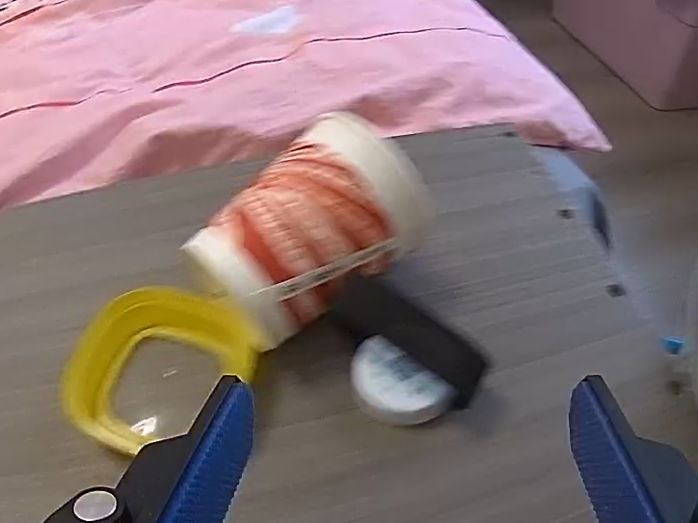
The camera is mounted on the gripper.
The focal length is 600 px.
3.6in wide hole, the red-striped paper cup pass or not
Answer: Yes
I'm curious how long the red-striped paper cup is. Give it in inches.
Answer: ~3.3in
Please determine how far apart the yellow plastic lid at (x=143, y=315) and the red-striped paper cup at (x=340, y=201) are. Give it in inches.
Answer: ~4.0in
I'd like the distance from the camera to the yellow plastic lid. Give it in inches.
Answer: ~9.2in
